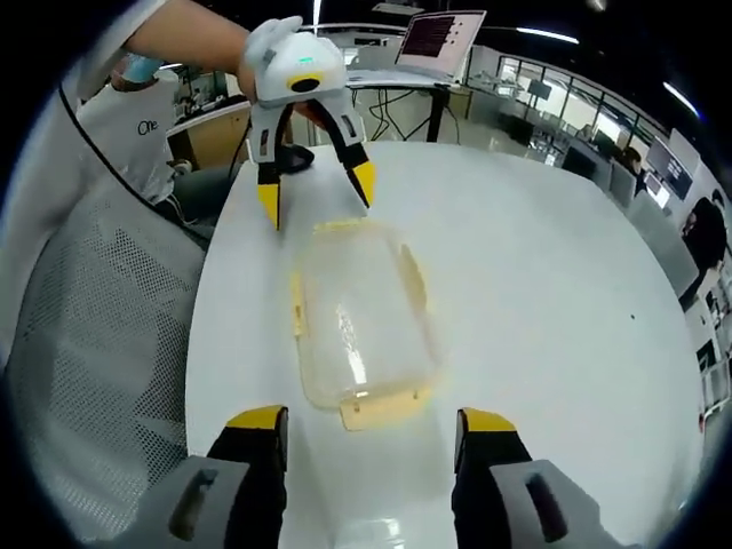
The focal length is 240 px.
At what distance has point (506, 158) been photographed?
0.47 meters

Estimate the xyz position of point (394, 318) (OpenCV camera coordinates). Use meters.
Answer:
(0.022, 0.022, 0.200)

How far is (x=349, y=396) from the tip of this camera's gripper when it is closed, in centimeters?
4.7

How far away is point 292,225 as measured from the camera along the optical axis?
0.27m

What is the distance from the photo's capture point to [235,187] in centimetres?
32.6

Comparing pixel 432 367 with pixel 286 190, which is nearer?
pixel 432 367

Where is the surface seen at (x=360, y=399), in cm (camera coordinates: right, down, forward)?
(-0.5, 7.5, 15.6)

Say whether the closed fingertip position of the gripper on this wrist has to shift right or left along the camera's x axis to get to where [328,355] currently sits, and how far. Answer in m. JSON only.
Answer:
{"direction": "left", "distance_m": 0.041}

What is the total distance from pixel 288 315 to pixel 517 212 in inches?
14.04

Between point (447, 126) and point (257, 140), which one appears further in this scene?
point (447, 126)

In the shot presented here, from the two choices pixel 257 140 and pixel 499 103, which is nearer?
pixel 257 140

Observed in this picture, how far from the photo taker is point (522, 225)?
0.29 metres

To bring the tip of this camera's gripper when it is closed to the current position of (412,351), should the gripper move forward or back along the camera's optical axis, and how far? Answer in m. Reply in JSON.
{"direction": "forward", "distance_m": 0.056}

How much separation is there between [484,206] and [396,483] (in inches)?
13.84

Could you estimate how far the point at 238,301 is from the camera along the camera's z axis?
8.03 inches

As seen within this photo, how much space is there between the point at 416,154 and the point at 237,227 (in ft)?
1.13

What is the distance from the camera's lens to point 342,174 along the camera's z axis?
341 millimetres

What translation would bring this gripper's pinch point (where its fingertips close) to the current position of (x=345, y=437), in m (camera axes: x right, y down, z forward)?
(-0.026, 0.045, 0.017)

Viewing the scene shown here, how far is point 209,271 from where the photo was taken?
0.733 ft

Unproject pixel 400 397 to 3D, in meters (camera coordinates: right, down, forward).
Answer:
(0.023, 0.072, 0.153)

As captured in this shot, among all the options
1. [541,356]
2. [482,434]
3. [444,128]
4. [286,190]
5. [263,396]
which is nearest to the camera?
[482,434]

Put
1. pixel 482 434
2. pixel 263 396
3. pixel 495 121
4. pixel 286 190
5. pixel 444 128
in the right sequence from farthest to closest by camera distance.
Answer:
pixel 495 121, pixel 444 128, pixel 286 190, pixel 263 396, pixel 482 434

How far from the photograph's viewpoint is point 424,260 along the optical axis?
9.46 inches

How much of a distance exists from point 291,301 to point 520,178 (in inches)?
19.89

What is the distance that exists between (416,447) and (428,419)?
0.02m

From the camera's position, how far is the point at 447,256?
0.24 metres

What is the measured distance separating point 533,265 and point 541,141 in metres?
4.63
